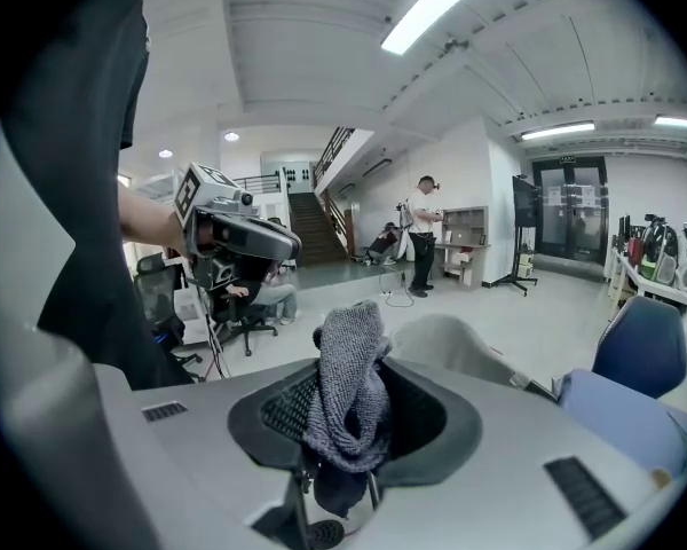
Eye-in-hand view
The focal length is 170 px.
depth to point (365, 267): 345.2 cm.
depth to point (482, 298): 207.0 cm.
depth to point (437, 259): 306.8 cm.
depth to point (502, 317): 153.1 cm.
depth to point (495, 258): 226.9 cm.
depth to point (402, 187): 387.2 cm.
